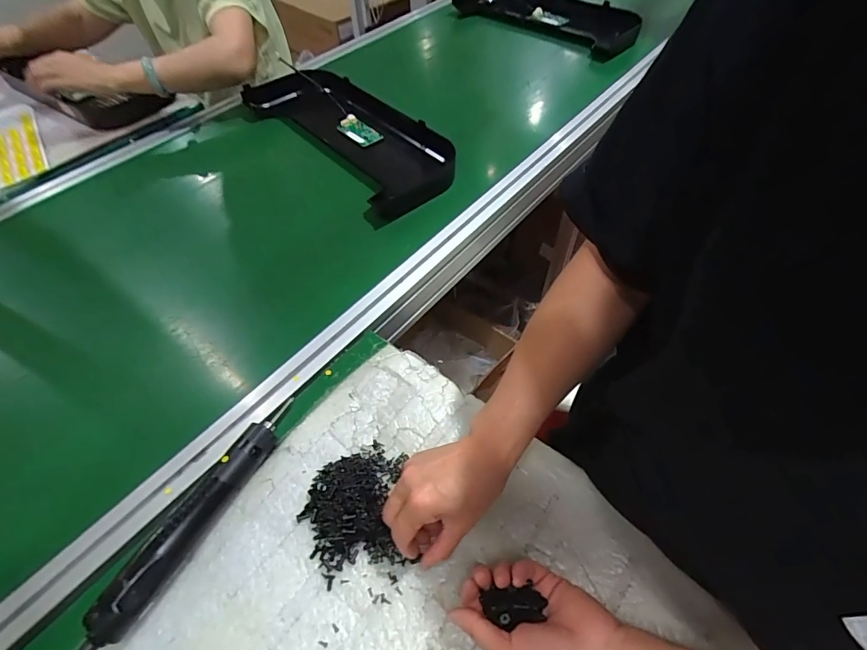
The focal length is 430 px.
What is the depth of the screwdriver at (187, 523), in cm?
40.5
